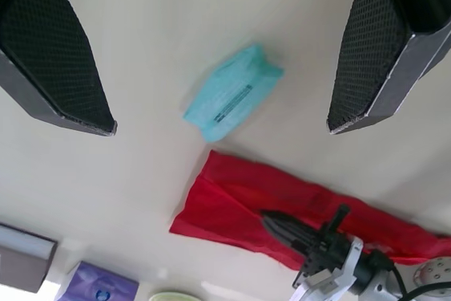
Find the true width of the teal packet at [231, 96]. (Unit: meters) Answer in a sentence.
The teal packet at [231, 96] is roughly 0.051 m across.
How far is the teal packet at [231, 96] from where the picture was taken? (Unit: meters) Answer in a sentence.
The z-distance from the camera to the teal packet at [231, 96] is 0.280 m.
